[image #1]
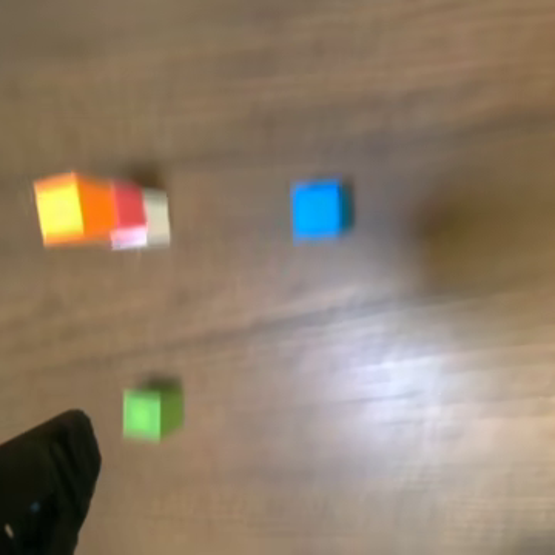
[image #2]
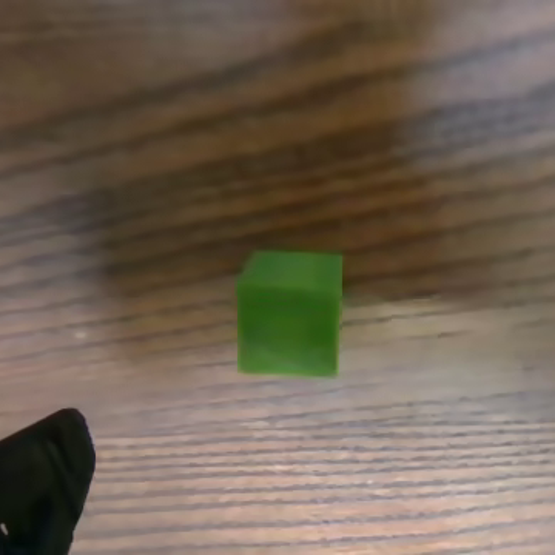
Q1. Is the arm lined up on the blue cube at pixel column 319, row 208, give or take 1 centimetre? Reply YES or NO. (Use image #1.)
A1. NO.

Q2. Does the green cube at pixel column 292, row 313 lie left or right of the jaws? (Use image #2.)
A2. left

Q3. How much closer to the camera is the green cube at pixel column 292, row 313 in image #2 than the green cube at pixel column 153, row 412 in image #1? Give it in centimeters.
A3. 18.0

